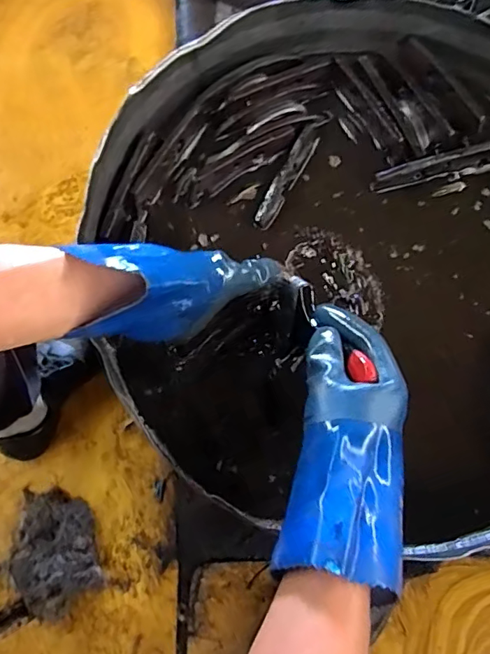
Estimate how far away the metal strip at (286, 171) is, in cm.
56.2
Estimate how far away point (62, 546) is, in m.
0.745
